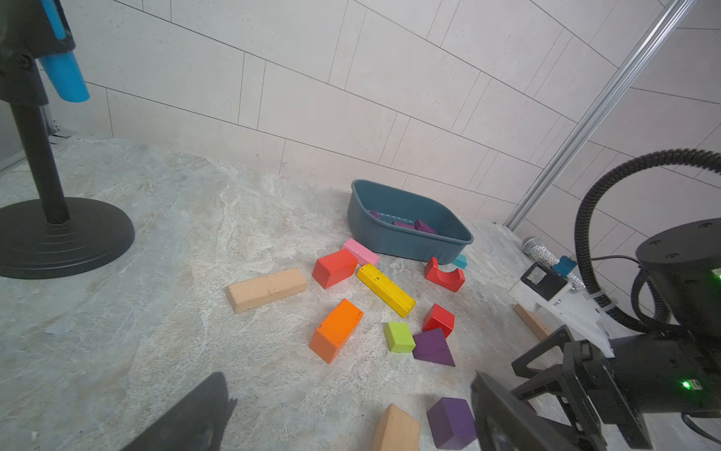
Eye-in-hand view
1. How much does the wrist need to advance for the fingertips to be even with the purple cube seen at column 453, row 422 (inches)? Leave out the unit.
2.9
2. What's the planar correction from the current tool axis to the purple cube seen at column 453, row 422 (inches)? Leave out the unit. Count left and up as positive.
(-3.8, -6.6)
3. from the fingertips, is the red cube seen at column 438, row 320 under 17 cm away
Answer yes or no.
no
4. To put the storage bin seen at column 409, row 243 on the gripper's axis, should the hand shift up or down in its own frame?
down
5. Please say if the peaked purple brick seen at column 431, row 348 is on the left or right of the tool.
right
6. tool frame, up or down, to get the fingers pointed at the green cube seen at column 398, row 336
down
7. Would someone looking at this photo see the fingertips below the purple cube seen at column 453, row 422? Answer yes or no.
no
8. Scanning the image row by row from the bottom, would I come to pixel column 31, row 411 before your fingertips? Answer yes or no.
yes
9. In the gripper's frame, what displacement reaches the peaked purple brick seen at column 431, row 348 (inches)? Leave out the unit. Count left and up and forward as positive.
(-3.9, -7.0, 6.3)
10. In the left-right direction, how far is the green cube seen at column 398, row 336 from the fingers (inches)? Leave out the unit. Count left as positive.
-2.3
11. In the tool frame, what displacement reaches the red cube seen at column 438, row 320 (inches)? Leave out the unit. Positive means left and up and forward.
(-4.7, -6.6, 7.8)
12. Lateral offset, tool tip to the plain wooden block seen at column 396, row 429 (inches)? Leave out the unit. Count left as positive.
-1.5
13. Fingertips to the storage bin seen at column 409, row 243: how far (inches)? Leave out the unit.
15.5
